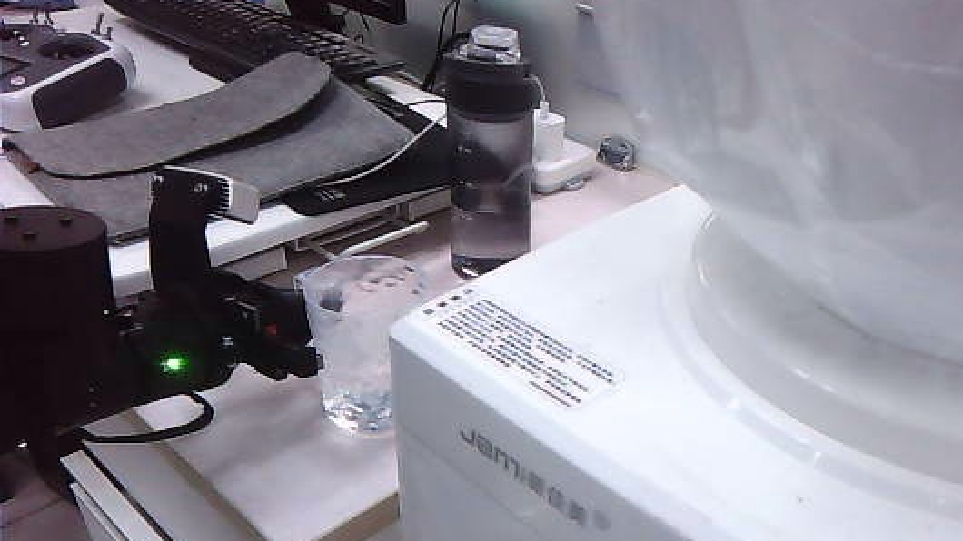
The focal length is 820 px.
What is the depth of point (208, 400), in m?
0.57
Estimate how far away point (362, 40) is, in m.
1.07
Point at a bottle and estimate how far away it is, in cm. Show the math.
Pixel: (495, 93)
Endpoints: (454, 152), (532, 150)
Span in the image = √((532 - 454)² + (152 - 150)²) = 78 px
Physical span ≈ 6.3 cm
Depth = focal length · physical span / span in the image = 820 · 6.3 / 78 = 66.2 cm
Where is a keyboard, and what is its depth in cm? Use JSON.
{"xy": [231, 33], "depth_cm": 95.9}
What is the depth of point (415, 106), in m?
0.89
